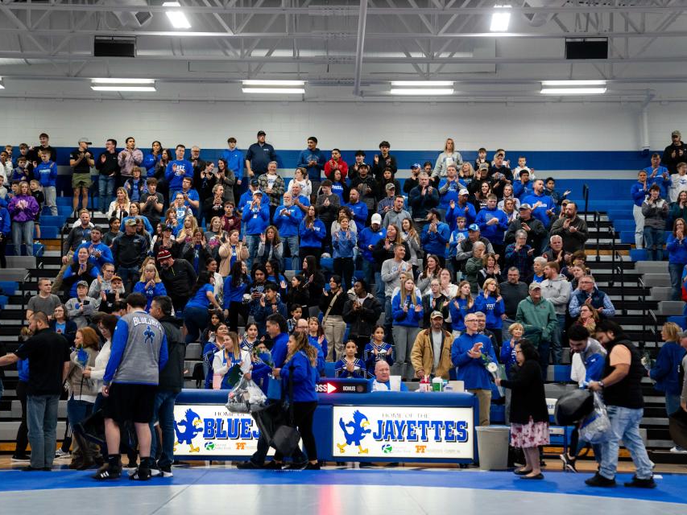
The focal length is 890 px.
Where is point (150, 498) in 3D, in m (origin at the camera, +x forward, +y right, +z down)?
(8.31, -1.80, 2.25)

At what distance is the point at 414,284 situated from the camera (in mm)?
15121

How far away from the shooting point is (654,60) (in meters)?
20.9

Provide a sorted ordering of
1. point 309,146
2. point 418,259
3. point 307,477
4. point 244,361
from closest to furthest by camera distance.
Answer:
point 307,477 → point 244,361 → point 418,259 → point 309,146

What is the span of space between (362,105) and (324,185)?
761 cm

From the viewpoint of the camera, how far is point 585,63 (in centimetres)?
2477

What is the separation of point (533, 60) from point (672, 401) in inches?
402

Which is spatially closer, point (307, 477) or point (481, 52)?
point (307, 477)

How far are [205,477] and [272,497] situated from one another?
69.6 inches

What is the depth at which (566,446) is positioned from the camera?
1241 cm

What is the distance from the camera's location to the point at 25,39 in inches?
950

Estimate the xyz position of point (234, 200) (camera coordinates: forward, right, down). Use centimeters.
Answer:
(2159, -263, -137)

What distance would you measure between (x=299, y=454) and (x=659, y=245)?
11.5 metres

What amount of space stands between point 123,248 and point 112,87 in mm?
7066

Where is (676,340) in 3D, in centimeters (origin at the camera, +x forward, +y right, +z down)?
(1330, 495, 124)

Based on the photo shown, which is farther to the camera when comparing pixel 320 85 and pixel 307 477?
pixel 320 85

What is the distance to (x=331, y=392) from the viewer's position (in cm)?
1177

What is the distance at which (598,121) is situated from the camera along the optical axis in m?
25.5

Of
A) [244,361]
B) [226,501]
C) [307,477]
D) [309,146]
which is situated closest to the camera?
[226,501]

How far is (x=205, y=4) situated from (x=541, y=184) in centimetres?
842

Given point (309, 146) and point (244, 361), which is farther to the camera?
point (309, 146)

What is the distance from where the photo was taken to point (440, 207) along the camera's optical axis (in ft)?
67.8

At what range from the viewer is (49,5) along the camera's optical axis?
18450 millimetres
